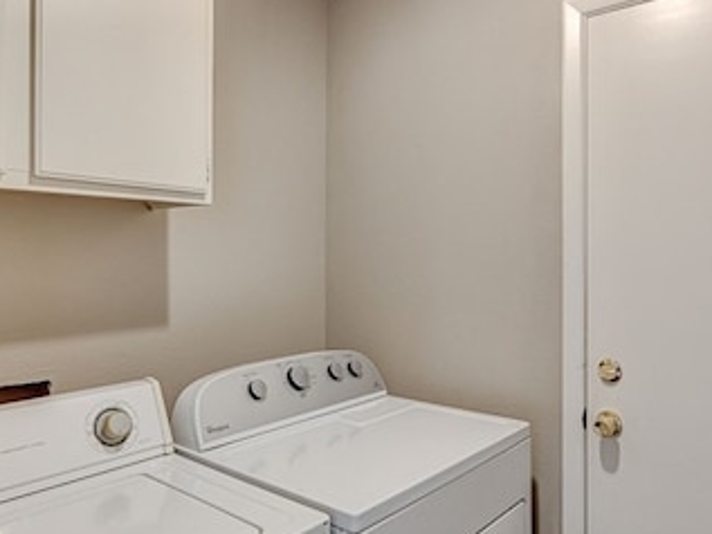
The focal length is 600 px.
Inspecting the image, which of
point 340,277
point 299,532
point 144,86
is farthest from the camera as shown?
point 340,277

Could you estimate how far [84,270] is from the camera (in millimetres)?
1650

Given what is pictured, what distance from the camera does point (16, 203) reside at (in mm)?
1512

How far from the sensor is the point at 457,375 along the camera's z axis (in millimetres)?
1945

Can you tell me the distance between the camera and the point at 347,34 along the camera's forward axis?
2242 millimetres

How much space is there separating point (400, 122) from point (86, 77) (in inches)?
41.9

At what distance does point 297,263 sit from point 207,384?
0.77 m

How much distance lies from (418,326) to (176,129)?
3.35 ft

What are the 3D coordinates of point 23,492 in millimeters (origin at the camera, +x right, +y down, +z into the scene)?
(-673, 459, 1235)

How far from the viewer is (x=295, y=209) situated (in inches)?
87.3

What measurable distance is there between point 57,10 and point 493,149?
1.21 metres

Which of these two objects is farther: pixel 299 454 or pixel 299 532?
pixel 299 454

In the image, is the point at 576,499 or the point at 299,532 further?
the point at 576,499

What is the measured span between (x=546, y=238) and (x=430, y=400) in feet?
2.24

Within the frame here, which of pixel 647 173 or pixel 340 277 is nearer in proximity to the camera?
pixel 647 173

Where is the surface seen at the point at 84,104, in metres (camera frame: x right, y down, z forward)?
(-0.58, -0.35, 1.30)

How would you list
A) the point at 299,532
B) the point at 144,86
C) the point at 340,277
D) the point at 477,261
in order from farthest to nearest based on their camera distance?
the point at 340,277 > the point at 477,261 > the point at 144,86 > the point at 299,532

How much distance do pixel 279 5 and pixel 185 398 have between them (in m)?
1.41

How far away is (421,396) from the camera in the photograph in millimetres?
2040

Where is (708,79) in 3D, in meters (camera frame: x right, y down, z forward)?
(0.86, -0.46, 1.42)

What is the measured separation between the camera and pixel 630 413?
156 cm

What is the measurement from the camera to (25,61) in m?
1.23

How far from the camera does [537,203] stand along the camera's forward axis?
174 centimetres
